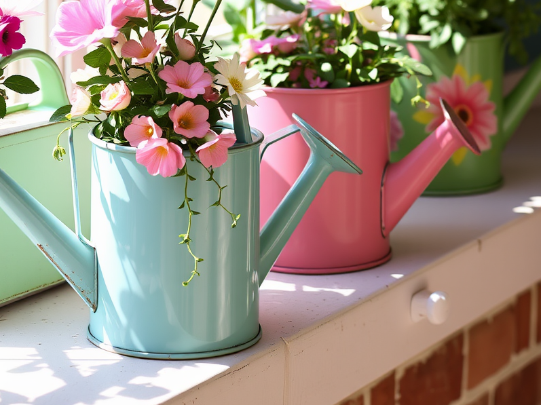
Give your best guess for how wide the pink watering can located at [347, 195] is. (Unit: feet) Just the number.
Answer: 0.6
